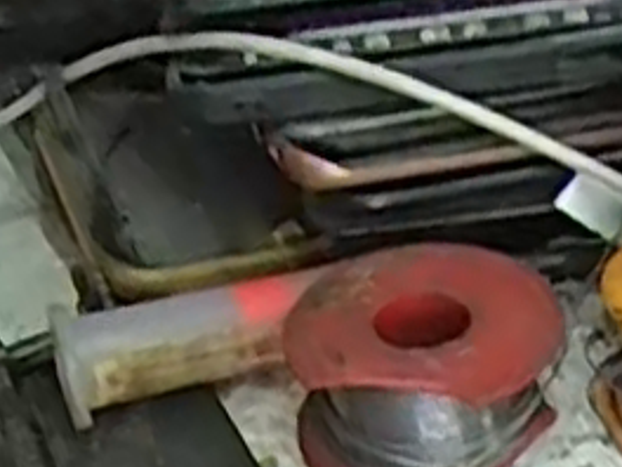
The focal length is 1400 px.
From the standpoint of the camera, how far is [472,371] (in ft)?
0.824

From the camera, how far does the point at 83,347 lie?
0.891 feet

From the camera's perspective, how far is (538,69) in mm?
302

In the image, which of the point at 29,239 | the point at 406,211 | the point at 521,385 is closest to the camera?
the point at 521,385

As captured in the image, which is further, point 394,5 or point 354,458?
point 394,5

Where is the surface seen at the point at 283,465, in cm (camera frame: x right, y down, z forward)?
(-0.5, 4.5, 27.3)

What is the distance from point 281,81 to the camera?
0.990 feet

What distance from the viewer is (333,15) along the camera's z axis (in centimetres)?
30.6

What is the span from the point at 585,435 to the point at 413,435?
1.39 inches

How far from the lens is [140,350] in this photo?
0.275 m

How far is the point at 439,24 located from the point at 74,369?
0.356ft

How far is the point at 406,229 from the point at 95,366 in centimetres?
7.3

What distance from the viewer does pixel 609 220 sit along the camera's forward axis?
0.971ft

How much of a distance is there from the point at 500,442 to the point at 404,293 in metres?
0.035

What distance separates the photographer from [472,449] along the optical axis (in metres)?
0.259

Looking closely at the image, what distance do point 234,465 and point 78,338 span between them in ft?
0.127

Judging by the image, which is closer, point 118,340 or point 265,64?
point 118,340

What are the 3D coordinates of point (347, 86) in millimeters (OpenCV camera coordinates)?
(8, -31, 300)

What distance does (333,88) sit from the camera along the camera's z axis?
0.298m

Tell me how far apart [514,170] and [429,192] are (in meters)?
0.019

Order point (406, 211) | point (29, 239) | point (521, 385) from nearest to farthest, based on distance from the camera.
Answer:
point (521, 385), point (406, 211), point (29, 239)

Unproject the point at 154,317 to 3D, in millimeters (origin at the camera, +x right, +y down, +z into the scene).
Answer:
(-31, 17, 283)

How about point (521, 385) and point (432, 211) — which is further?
point (432, 211)
